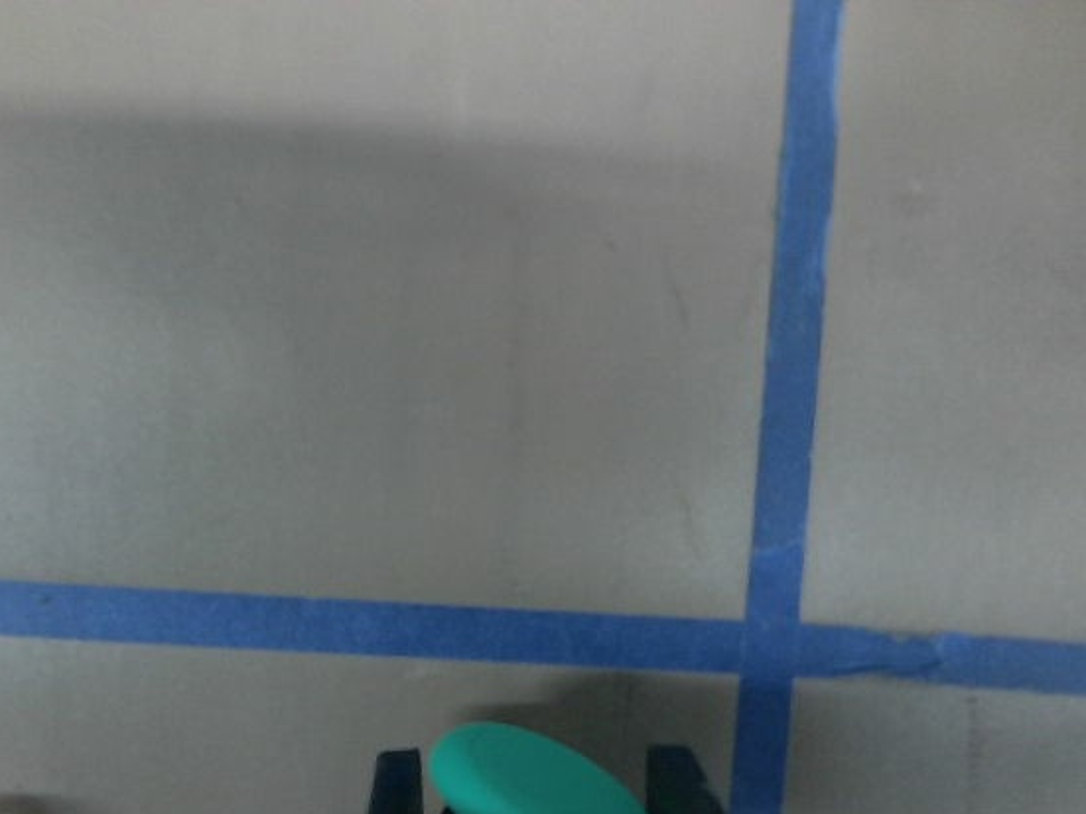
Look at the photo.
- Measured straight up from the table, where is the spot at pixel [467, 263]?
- 0.0 inches.
